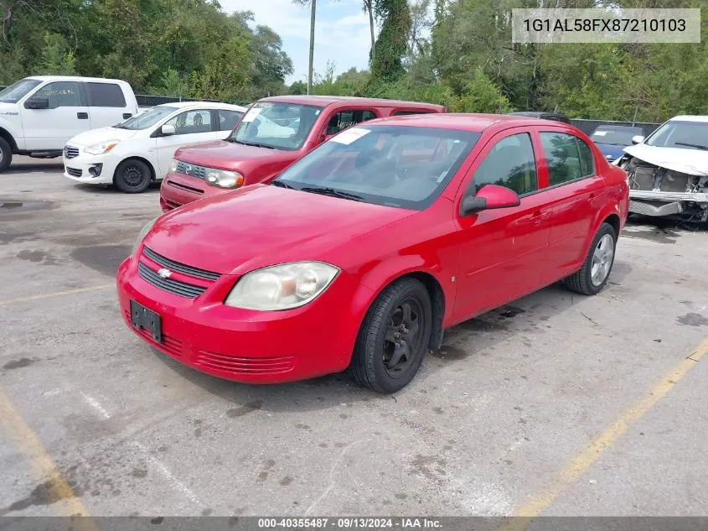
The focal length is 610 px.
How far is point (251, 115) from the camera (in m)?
8.492
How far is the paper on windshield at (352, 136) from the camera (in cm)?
488.3
